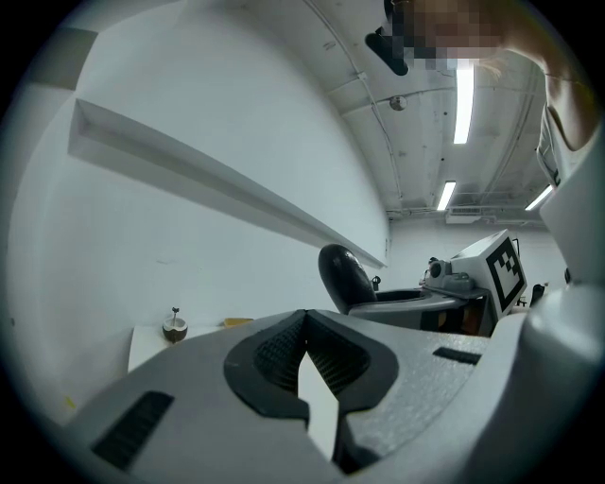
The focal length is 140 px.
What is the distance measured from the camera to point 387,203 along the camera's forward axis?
3.79 metres

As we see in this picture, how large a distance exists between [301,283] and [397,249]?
4.49 metres

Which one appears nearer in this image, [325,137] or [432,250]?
[325,137]

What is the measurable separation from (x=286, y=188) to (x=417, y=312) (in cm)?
86.6

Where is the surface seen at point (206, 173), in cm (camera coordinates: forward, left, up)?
(59.6, 49.3, 33.6)

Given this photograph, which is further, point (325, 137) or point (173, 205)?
point (325, 137)

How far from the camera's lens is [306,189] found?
1001mm

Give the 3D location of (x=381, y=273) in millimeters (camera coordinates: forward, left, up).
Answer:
(3851, -2261, -990)

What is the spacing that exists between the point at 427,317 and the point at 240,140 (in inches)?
33.81

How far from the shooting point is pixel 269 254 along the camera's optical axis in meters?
0.92

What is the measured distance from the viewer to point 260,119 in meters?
0.67

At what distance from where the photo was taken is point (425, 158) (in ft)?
7.01

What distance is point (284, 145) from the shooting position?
0.82 m

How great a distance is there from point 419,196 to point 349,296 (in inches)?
184.51

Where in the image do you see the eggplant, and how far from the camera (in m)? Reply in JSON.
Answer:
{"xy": [341, 277], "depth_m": 0.131}

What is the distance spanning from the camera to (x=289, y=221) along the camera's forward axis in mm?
1075

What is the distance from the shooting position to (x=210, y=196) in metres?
0.63

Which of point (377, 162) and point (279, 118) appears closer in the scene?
point (279, 118)
